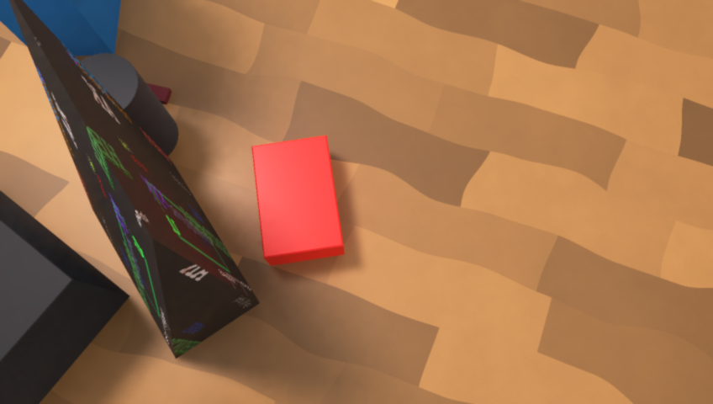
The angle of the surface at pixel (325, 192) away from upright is 90 deg.
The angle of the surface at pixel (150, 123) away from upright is 0 deg.
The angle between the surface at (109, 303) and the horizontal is 90 deg.
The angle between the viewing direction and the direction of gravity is 17 deg.
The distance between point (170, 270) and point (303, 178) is 145 millimetres.
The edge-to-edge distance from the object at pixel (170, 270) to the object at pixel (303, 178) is 18 millimetres.
